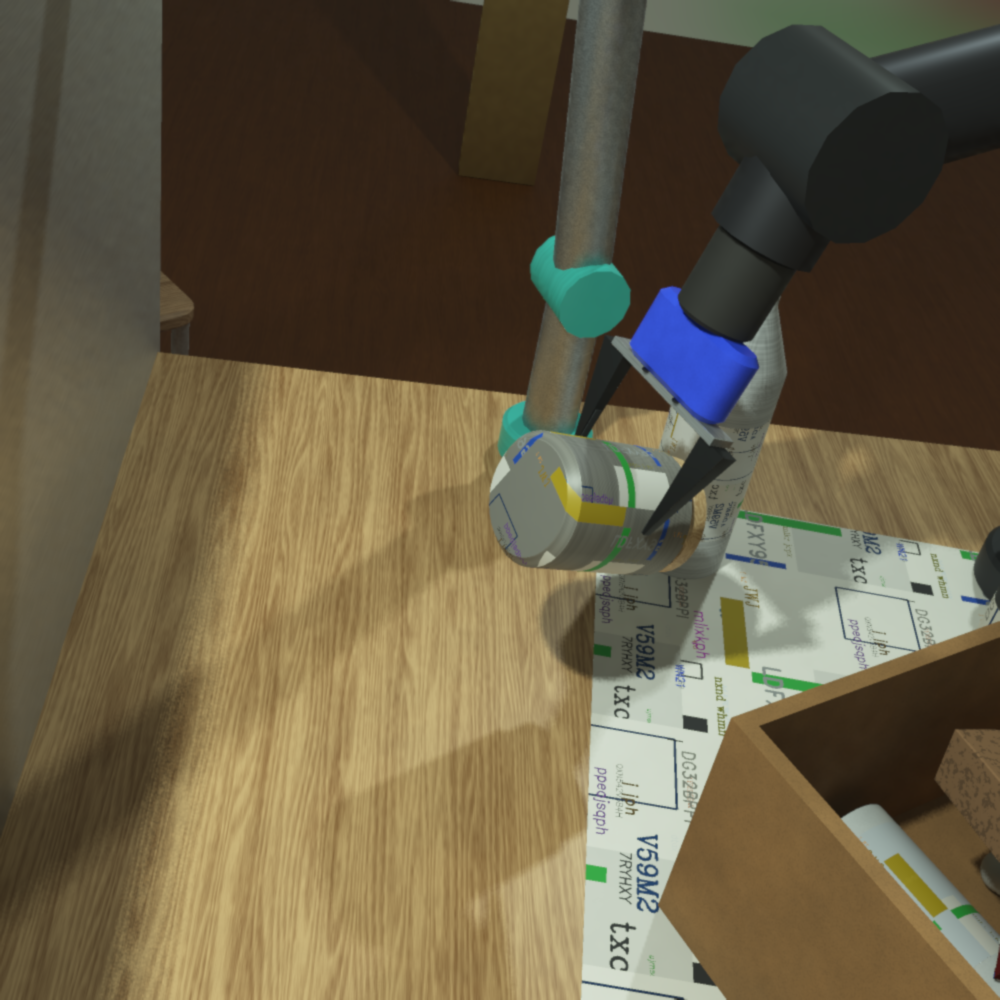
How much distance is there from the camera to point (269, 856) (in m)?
0.798

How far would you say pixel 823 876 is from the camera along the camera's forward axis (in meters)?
0.673

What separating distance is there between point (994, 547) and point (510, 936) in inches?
22.58

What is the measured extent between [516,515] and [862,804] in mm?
295

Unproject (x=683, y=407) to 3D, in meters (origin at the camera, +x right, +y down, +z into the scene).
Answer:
(0.111, -0.056, 0.796)

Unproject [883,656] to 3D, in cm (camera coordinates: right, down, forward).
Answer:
(30.1, 12.3, 103.5)

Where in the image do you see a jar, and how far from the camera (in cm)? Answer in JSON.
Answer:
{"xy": [590, 506], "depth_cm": 79.4}

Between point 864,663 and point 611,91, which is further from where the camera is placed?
point 864,663

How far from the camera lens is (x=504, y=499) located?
834 mm

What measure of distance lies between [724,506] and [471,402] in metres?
0.297

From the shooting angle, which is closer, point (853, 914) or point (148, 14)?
point (853, 914)

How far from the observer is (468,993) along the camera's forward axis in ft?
2.453

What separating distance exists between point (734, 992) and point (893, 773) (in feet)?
0.602

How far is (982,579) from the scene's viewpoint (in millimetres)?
1117

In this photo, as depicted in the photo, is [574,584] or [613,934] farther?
[574,584]

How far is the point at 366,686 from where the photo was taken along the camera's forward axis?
3.023 feet

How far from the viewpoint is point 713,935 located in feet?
2.524

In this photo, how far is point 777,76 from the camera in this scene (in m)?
0.722
